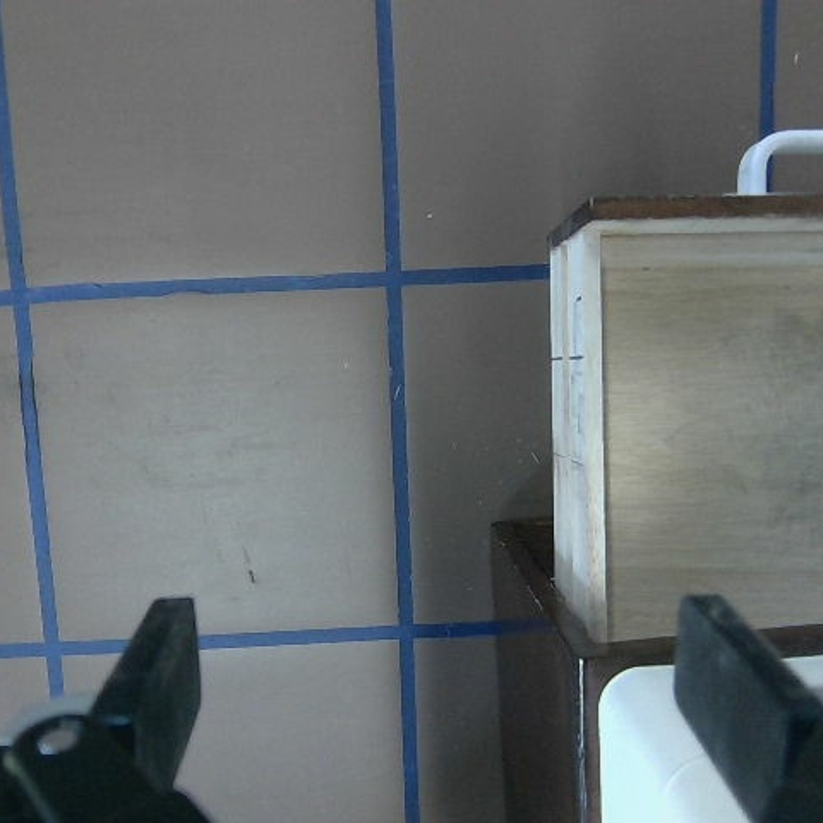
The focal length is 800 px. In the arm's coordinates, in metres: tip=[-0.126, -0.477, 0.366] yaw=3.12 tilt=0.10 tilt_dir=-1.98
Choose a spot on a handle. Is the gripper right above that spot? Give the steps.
Handle: at (808, 141)
Where the gripper would land: (389, 404)
Gap right in the picture ≈ 0.188 m
Gap up in the picture ≈ 0.133 m
Picture right, in the arm's axes = (cos(yaw), sin(yaw)) = (cos(3.12), sin(3.12)) = (-1.000, 0.022)
Picture up, in the arm's axes = (-sin(yaw), cos(yaw)) = (-0.022, -1.000)
Move = gap right · picture right + gap up · picture up = 0.188 · (-1.000, 0.022) + 0.133 · (-0.022, -1.000) = (-0.191, -0.129) m
New position = tip + move = (-0.126, -0.477) + (-0.191, -0.129) = (-0.317, -0.606) m
Length of the move = √((-0.191)² + (-0.129)²) = 0.230 m
Lined up (within 0.02 m)? 0.230 ≥ 0.02, so no
